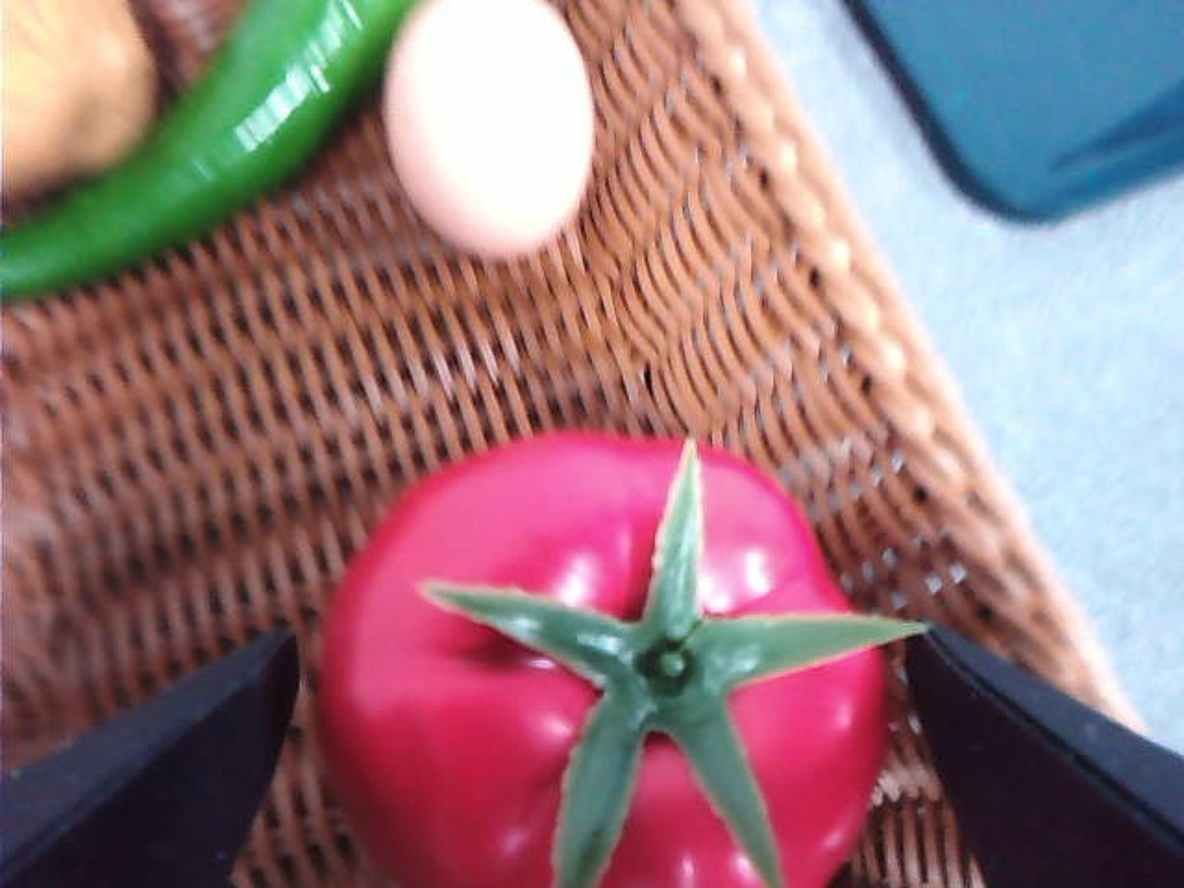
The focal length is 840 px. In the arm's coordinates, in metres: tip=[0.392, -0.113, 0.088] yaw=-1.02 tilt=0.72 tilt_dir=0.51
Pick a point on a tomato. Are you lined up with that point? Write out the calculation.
Tomato: pixel (602, 676)
Going straight down, the gripper lands at: (612, 646)
Offset right in the image ≈ -0.002 m
Offset up in the image ≈ -0.006 m
Image right, in the arm's axes = (cos(yaw), sin(yaw)) = (cos(-1.02), sin(-1.02)) = (0.523, -0.852)
Image up, in the arm's axes = (-sin(yaw), cos(yaw)) = (0.852, 0.523)
Move = offset right × image right + offset up × image up = -0.002 × (0.523, -0.852) + (-0.006) × (0.852, 0.523) = (-0.006, -0.001) m
Target = tip + move = (0.392, -0.113) + (-0.006, -0.001) = (0.386, -0.114) m
Length of the move = √((-0.006)² + (-0.001)²) = 0.006 m
Lined up (within 0.02 m)? 0.006 < 0.02, so yes
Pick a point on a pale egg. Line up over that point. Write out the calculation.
Pale egg: pixel (487, 115)
Going straight down, the gripper lands at: (612, 646)
Offset right in the image ≈ -0.024 m
Offset up in the image ≈ 0.103 m
Image right, in the arm's axes = (cos(yaw), sin(yaw)) = (cos(-1.02), sin(-1.02)) = (0.523, -0.852)
Image up, in the arm's axes = (-sin(yaw), cos(yaw)) = (0.852, 0.523)
Move = offset right × image right + offset up × image up = -0.024 × (0.523, -0.852) + 0.103 × (0.852, 0.523) = (0.075, 0.074) m
Target = tip + move = (0.392, -0.113) + (0.075, 0.074) = (0.467, -0.039) m
Length of the move = √(0.075² + 0.074²) = 0.105 m
Lined up before moving (within 0.02 m)? 0.105 ≥ 0.02, so no
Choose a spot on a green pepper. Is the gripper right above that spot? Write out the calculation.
Green pepper: pixel (202, 132)
Going straight down, the gripper lands at: (612, 646)
Offset right in the image ≈ -0.084 m
Offset up in the image ≈ 0.108 m
Image right, in the arm's axes = (cos(yaw), sin(yaw)) = (cos(-1.02), sin(-1.02)) = (0.523, -0.852)
Image up, in the arm's axes = (-sin(yaw), cos(yaw)) = (0.852, 0.523)
Move = offset right × image right + offset up × image up = -0.084 × (0.523, -0.852) + 0.108 × (0.852, 0.523) = (0.048, 0.128) m
Target = tip + move = (0.392, -0.113) + (0.048, 0.128) = (0.440, 0.015) m
Length of the move = √(0.048² + 0.128²) = 0.137 m
Lined up (within 0.02 m)? 0.137 ≥ 0.02, so no
